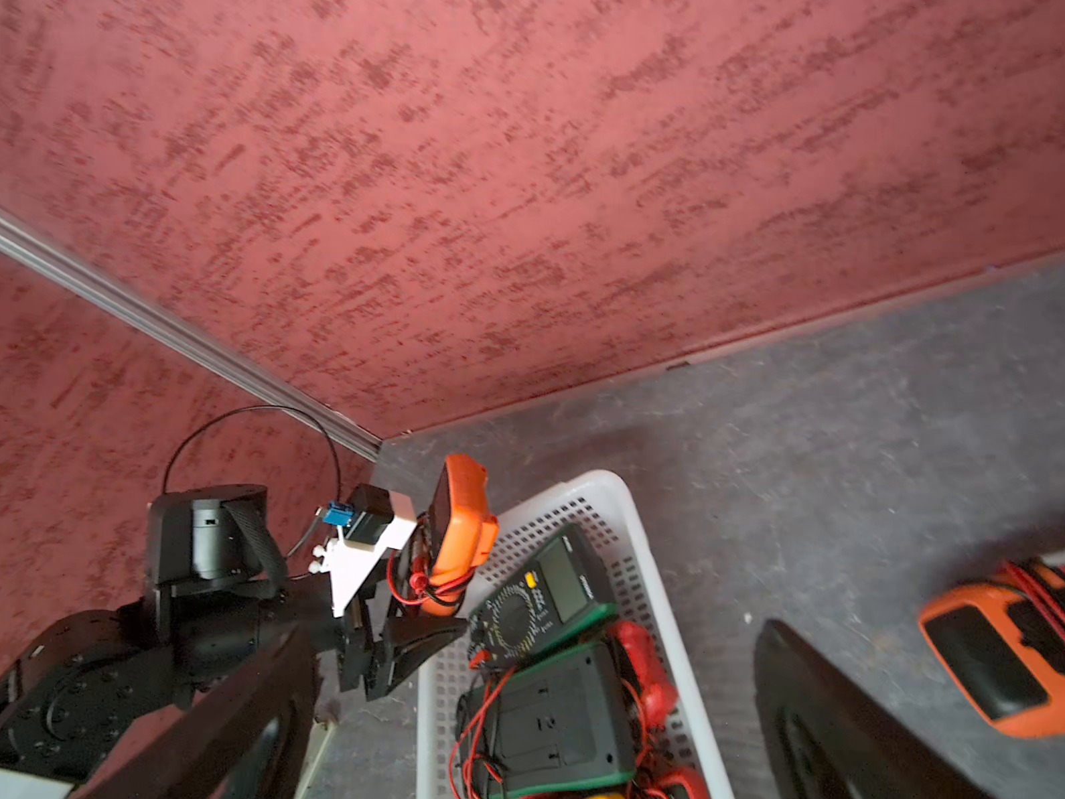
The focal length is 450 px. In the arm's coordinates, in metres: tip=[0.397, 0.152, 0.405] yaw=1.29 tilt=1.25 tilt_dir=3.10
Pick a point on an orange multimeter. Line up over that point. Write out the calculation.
Orange multimeter: pixel (461, 523)
Going straight down, the gripper lands at: (833, 769)
Offset right in the picture ≈ -0.165 m
Offset up in the picture ≈ 0.129 m
Picture right, in the arm's axes = (cos(yaw), sin(yaw)) = (cos(1.29), sin(1.29)) = (0.277, 0.961)
Picture up, in the arm's axes = (-sin(yaw), cos(yaw)) = (-0.961, 0.277)
Move = offset right * picture right + offset up * picture up = -0.165 * (0.277, 0.961) + 0.129 * (-0.961, 0.277) = (-0.170, -0.123) m
Target = tip + move = (0.397, 0.152) + (-0.170, -0.123) = (0.227, 0.029) m
Distance to move = sqrt((-0.170)^2 + (-0.123)^2) = 0.210 m
Lined up before the move (within 0.02 m)? 0.210 >= 0.02, so no
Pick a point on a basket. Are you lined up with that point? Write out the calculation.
Basket: pixel (591, 500)
Going straight down, the gripper lands at: (833, 769)
Offset right in the picture ≈ -0.131 m
Offset up in the picture ≈ 0.202 m
Picture right, in the arm's axes = (cos(yaw), sin(yaw)) = (cos(1.29), sin(1.29)) = (0.277, 0.961)
Picture up, in the arm's axes = (-sin(yaw), cos(yaw)) = (-0.961, 0.277)
Move = offset right * picture right + offset up * picture up = -0.131 * (0.277, 0.961) + 0.202 * (-0.961, 0.277) = (-0.230, -0.070) m
Target = tip + move = (0.397, 0.152) + (-0.230, -0.070) = (0.167, 0.082) m
Distance to move = sqrt((-0.230)^2 + (-0.070)^2) = 0.240 m
Lined up (within 0.02 m)? 0.240 >= 0.02, so no
